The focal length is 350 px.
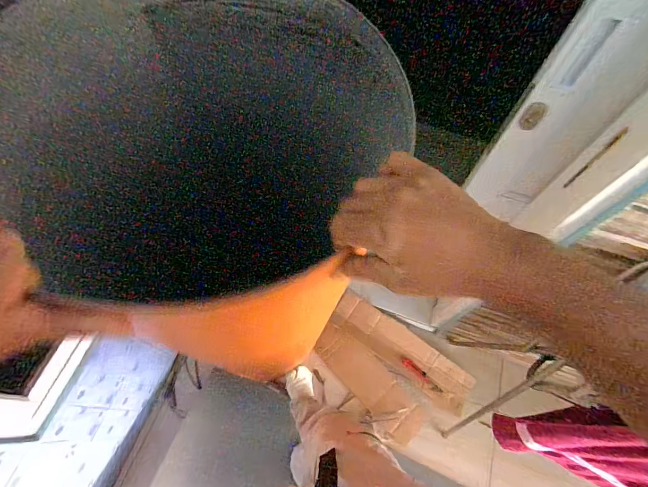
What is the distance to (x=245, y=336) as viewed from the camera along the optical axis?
1372 millimetres

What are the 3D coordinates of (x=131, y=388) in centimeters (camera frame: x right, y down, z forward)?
(-59.5, 44.8, 109.7)

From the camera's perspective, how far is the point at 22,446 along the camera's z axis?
0.743 meters

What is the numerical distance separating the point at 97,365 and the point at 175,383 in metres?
0.456

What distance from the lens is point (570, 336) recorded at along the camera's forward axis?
0.861 m

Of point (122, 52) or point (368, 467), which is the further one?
point (368, 467)

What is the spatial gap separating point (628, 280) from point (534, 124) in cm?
37.0

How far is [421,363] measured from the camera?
137.7 cm

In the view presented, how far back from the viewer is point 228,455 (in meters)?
1.234

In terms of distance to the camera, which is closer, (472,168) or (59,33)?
(59,33)

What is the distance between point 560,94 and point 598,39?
3.76 inches

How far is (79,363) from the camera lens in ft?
2.779

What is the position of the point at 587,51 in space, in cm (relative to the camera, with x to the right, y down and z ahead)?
(42.3, -30.8, 56.8)

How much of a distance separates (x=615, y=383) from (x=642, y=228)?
0.416 metres

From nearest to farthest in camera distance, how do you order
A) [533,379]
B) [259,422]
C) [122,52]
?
[122,52] < [533,379] < [259,422]

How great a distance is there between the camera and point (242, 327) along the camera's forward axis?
54.40 inches

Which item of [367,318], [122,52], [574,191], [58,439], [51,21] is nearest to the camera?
[51,21]

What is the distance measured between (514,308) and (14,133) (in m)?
1.133

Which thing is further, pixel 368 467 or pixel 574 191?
pixel 574 191

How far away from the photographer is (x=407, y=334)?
4.671ft

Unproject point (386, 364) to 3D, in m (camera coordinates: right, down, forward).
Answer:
(0.243, 0.472, 1.379)

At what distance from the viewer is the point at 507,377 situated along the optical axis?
1.370 m

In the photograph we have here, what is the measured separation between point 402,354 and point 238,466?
713 millimetres
